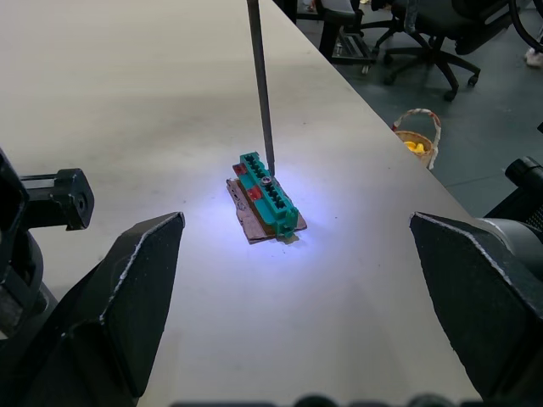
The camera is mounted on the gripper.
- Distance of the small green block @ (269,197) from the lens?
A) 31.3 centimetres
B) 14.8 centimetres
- B)
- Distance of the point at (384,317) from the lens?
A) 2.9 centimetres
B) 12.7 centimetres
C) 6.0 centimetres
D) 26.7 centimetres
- B)
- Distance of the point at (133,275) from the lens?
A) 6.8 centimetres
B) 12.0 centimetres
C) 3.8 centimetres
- A)
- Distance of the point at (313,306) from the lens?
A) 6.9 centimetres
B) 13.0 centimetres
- B)
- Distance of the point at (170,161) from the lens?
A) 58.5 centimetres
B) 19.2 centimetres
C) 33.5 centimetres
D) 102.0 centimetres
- B)
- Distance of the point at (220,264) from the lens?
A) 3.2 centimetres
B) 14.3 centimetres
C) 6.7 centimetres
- B)
